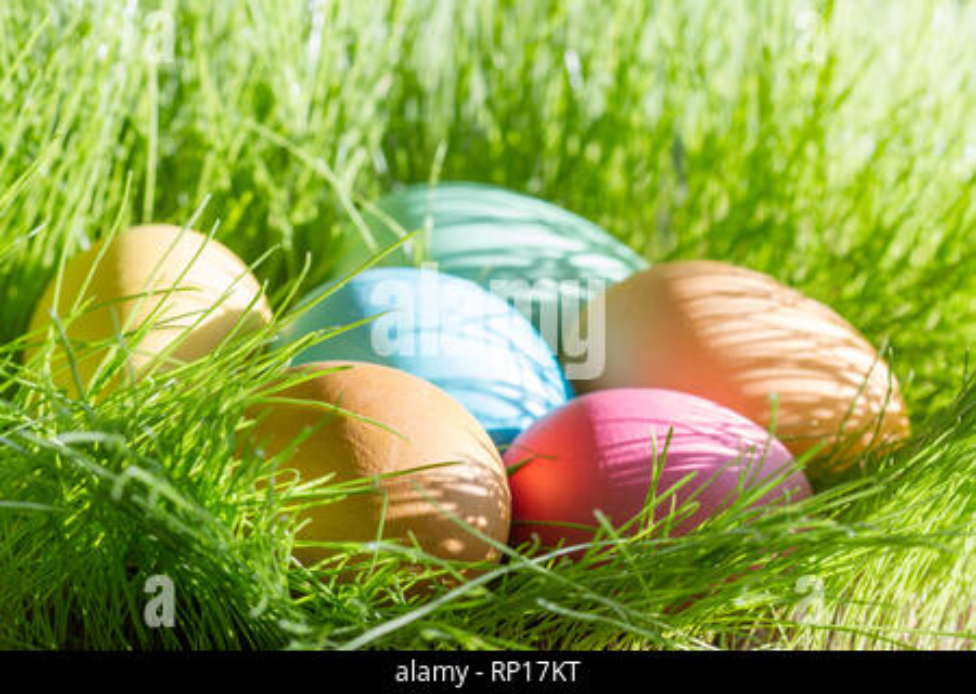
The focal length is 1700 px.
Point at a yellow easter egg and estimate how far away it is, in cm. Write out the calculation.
Position in the image: (146, 304)
Endpoints: (31, 332), (254, 278)
Apparent span = √((254 − 31)² + (332 − 278)²) = 229 px
Real span ≈ 3.9 cm
Distance = focal length × real span / apparent span = 1700 × 3.9 / 229 = 29.0 cm
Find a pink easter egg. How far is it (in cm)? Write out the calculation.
Position in the image: (625, 456)
Endpoints: (510, 476), (784, 447)
Apparent span = √((784 − 510)² + (476 − 447)²) = 276 px
Real span ≈ 4.5 cm
Distance = focal length × real span / apparent span = 1700 × 4.5 / 276 = 27.7 cm
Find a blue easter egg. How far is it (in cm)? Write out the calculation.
Position in the image: (497, 248)
Endpoints: (365, 217), (645, 267)
Apparent span = √((645 − 365)² + (267 − 217)²) = 284 px
Real span ≈ 5.5 cm
Distance = focal length × real span / apparent span = 1700 × 5.5 / 284 = 32.9 cm
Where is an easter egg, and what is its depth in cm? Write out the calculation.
Position in the image: (753, 356)
Endpoints: (601, 300), (905, 417)
Apparent span = √((905 − 601)² + (417 − 300)²) = 326 px
Real span ≈ 5.8 cm
Distance = focal length × real span / apparent span = 1700 × 5.8 / 326 = 30.2 cm
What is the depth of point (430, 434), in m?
0.264
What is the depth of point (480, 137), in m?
0.400
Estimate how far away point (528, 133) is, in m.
0.396
